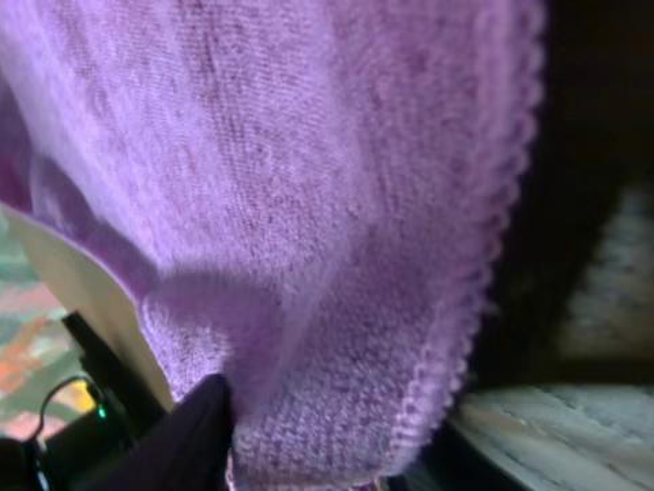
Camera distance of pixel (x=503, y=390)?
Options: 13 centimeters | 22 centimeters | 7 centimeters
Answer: 7 centimeters
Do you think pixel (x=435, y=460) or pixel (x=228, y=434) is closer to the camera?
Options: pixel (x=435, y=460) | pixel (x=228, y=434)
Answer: pixel (x=435, y=460)
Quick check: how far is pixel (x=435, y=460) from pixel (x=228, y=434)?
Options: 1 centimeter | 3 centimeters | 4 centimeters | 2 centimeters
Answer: 4 centimeters
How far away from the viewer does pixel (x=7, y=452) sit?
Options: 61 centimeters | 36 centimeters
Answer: 36 centimeters
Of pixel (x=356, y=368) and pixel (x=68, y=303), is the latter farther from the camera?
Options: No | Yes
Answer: Yes
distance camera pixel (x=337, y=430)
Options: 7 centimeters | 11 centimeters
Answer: 7 centimeters
